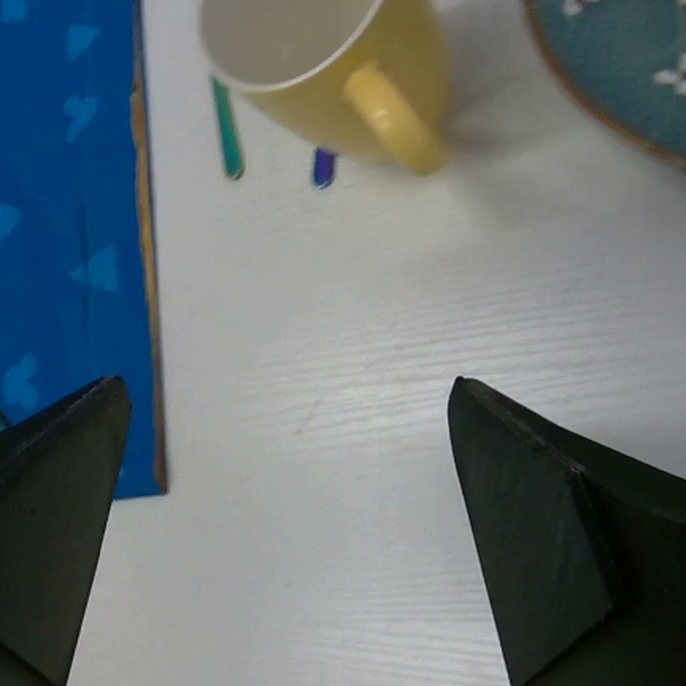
whats the distance to the teal plate located at column 666, row 23 from the gripper fingers
[centimeters]
20.8
The gripper tips — how far from the mug located at column 319, row 27? [centimeters]
18.5
